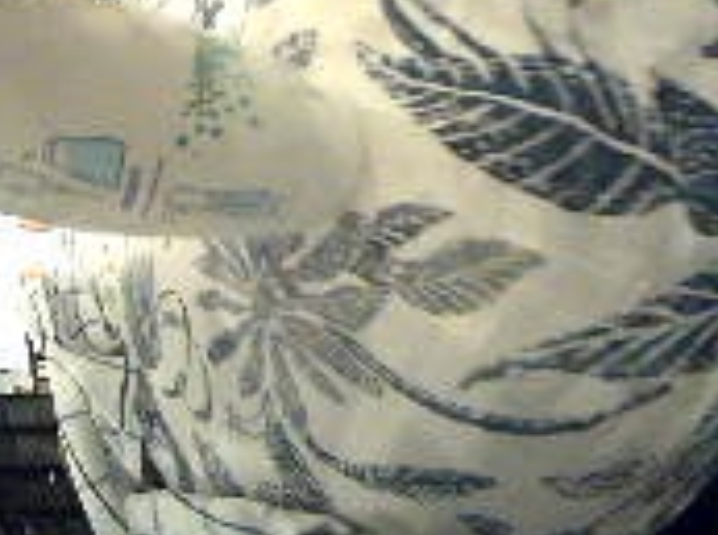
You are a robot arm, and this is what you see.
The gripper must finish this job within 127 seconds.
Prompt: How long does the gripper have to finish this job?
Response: It has 127 seconds to finish the job.

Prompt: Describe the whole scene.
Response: Most of the view is a light cloth printed with dark blue-grey leaves, stems and a flower. A blurry, pale object with green dots and bluish print comes in from the upper left. The left edge has a very bright patch, with a dark area below it in the corner.

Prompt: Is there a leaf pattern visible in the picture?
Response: Yes, there is a leaf pattern in view.

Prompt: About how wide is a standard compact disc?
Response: About 12 centimetres

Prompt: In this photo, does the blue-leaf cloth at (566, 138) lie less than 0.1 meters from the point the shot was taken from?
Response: Yes.

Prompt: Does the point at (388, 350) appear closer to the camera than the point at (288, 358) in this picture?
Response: Yes.

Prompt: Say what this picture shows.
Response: A pale, rounded object with faint printed markings is seen close up against a light cloth printed with dark blue-grey leaves and flowers.

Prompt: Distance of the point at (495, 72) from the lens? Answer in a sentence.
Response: Measured from the camera, the point at (495, 72) is 0.061 meters away.

